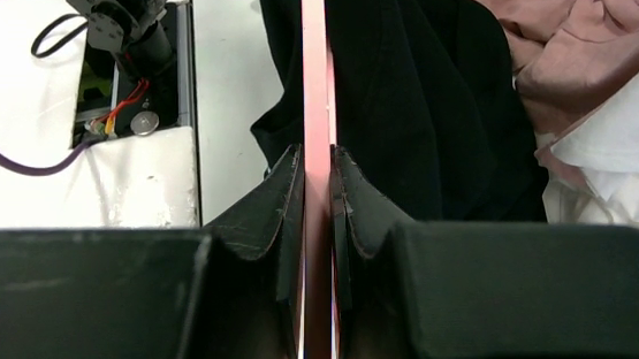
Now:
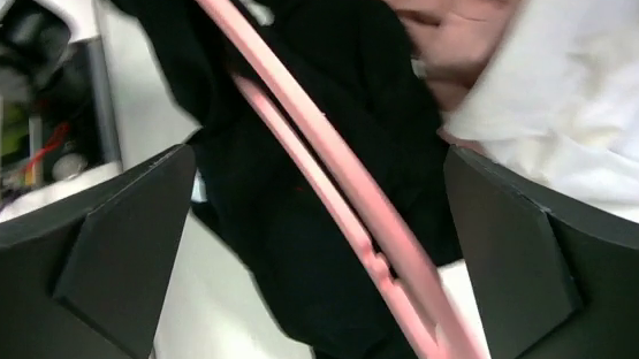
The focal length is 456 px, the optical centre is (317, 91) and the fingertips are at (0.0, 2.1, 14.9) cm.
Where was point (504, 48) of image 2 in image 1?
out of view
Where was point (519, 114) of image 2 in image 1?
out of view
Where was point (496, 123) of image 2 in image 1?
[613, 153]
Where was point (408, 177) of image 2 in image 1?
[498, 194]
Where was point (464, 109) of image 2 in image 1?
[577, 133]
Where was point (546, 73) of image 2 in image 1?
out of view
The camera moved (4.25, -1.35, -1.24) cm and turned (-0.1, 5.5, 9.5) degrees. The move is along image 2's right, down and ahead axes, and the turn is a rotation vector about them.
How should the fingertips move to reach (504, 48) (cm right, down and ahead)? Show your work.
Match in image 1: out of view, so can't triangulate
Depth ~ 30.2 cm
Right of the camera = (x - centre x) * depth / focal length = (504 - 317) * 30.2 / 456 = 12.4 cm
Down from the camera = (y - centre y) * depth / focal length = (48 - 91) * 30.2 / 456 = -2.8 cm
From the fingertips = (right, down, depth) - fingertips = (12.4, -2.8, 30.2) - (0.0, 2.1, 14.9) = (12.4, -4.9, 15.3) cm
Between the fingers? no
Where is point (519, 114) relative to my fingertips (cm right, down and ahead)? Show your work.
Match in image 1: out of view, so can't triangulate
Depth ~ 32.3 cm
Right of the camera ~ 14.5 cm
Down from the camera ~ 1.7 cm
From the fingertips = (right, down, depth) - fingertips = (14.5, 1.7, 32.3) - (0.0, 2.1, 14.9) = (14.5, -0.4, 17.4) cm
Between the fingers? no
